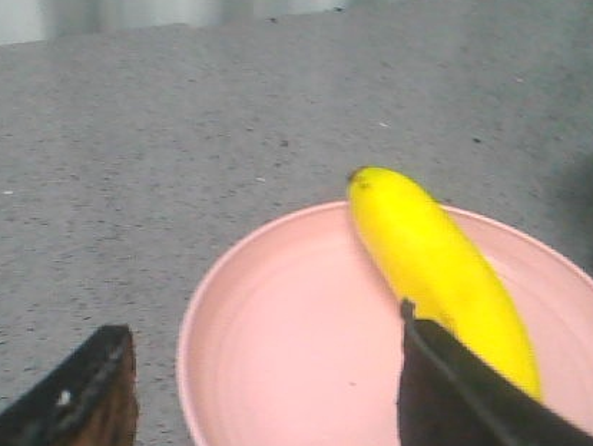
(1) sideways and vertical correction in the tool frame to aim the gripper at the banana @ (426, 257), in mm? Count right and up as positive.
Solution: (76, -64)
